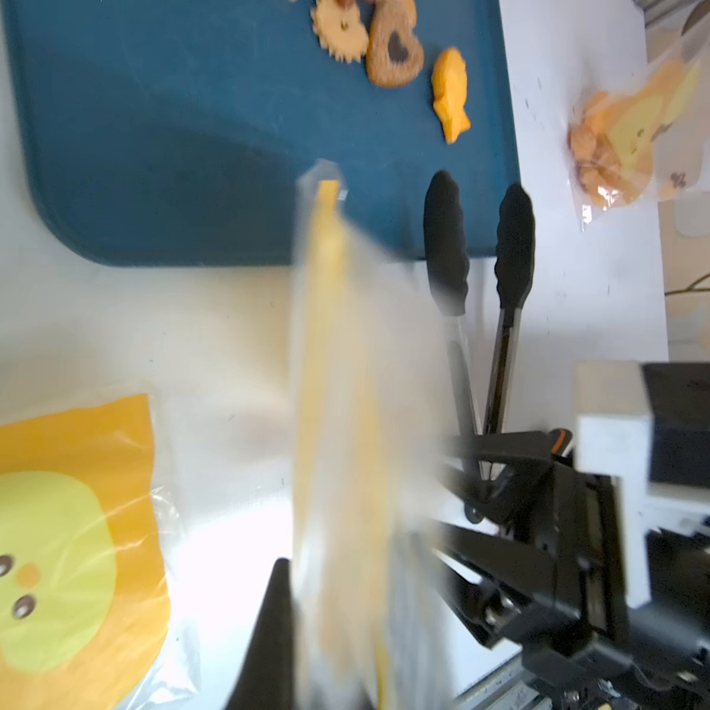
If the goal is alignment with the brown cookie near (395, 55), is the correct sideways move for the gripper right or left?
right
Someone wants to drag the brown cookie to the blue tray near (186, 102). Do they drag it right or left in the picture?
left
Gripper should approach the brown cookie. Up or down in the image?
up
